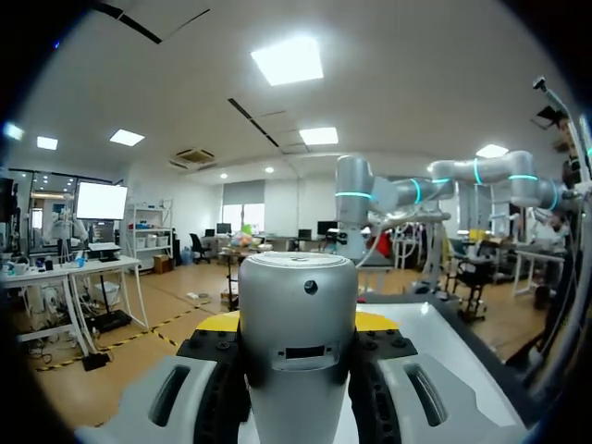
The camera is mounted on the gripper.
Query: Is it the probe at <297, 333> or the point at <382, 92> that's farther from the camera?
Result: the point at <382, 92>
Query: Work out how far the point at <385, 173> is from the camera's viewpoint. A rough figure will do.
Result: 470 cm
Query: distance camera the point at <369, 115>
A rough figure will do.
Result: 237 cm
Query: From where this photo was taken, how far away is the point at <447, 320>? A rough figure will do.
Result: 44 cm
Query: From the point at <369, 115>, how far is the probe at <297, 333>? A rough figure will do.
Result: 302 cm
